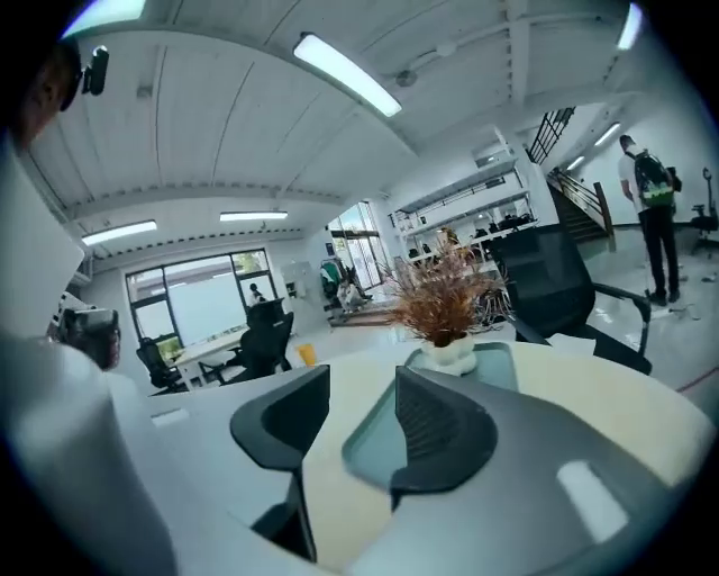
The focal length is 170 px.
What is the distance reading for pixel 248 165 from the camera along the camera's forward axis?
1.784 m

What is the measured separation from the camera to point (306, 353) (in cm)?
218.4

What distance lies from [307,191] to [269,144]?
1431mm

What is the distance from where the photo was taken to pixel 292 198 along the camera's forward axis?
2766 millimetres

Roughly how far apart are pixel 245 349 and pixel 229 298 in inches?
143.63

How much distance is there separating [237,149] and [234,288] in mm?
3265

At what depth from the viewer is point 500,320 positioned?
1.638 m

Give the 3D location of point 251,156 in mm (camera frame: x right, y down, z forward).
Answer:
(-1422, -1640, 1646)

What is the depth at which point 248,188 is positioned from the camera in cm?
218.3

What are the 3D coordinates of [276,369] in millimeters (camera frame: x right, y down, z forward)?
(-645, 654, 1136)

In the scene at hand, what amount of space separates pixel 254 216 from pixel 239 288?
84.38 inches

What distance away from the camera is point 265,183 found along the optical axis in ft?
7.610

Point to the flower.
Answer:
[437,296]

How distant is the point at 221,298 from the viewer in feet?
11.146

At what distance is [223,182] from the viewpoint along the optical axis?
1.829 meters
